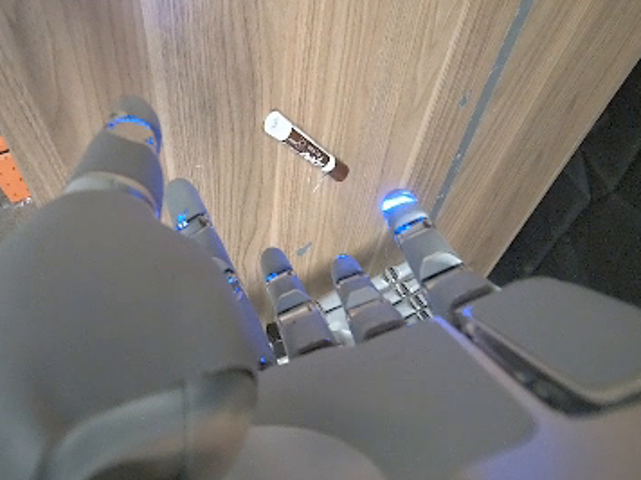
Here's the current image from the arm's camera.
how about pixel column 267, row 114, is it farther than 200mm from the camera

yes

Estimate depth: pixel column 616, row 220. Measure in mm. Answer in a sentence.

The camera is separated from pixel column 616, row 220 by 713mm.

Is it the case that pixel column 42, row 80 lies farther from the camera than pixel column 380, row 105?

no

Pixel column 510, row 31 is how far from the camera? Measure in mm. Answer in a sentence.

From the lens, pixel column 510, row 31 is about 449mm away.

